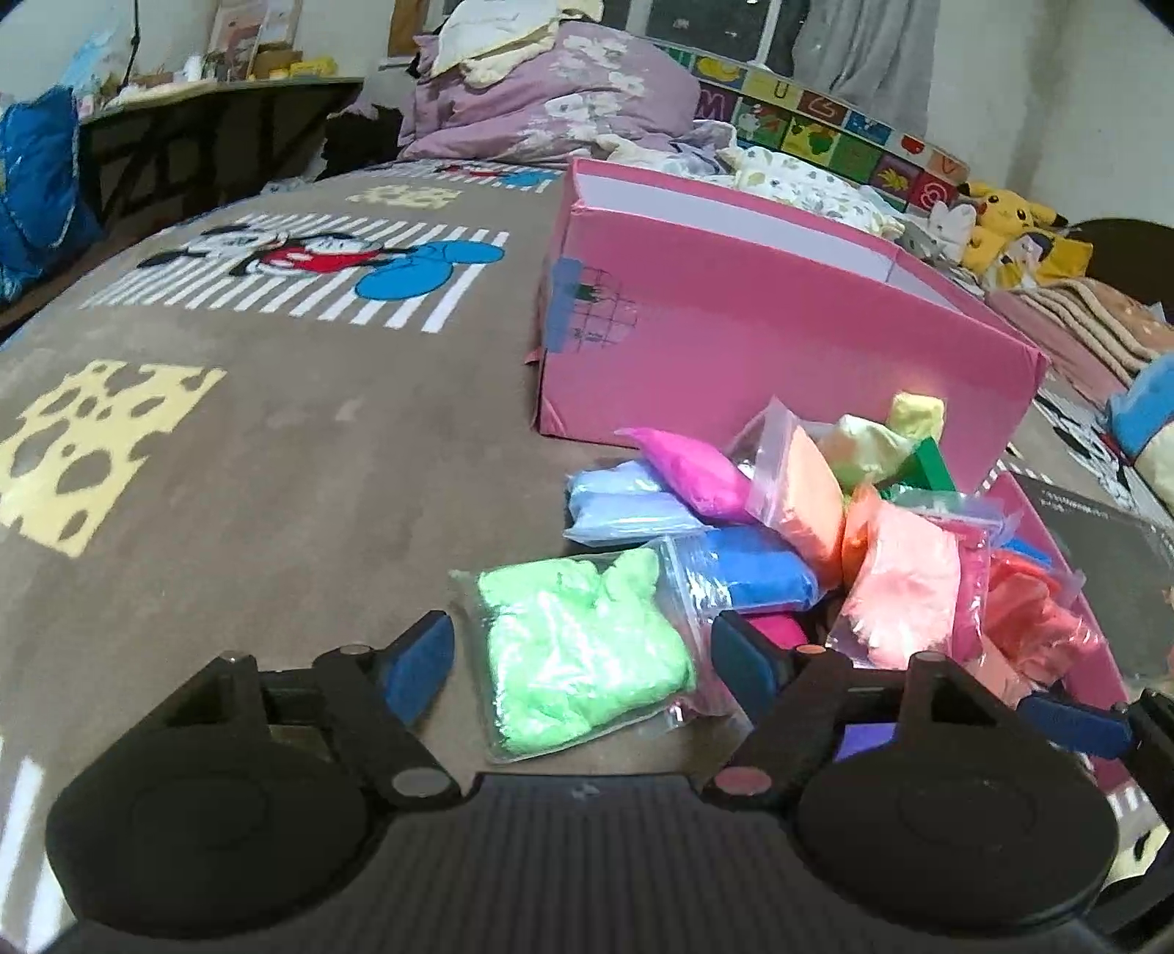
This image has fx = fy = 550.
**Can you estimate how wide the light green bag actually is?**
5 centimetres

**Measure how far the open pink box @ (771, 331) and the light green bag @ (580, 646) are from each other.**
15 centimetres

